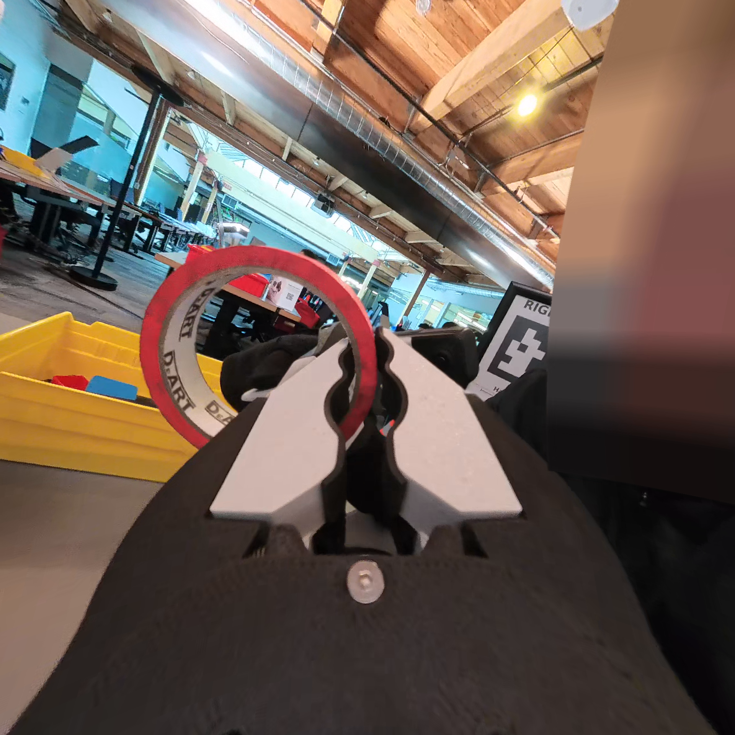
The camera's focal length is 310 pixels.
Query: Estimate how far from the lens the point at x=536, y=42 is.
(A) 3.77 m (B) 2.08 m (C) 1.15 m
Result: B
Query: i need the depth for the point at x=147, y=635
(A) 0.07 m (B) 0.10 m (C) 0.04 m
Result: C
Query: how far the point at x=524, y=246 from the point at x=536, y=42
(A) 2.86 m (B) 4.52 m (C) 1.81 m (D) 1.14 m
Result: A
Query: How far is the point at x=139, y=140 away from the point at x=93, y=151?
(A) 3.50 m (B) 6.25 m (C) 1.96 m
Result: A
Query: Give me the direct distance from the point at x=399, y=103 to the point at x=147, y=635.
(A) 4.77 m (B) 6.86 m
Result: A
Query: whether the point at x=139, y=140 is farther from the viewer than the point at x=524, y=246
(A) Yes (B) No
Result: B
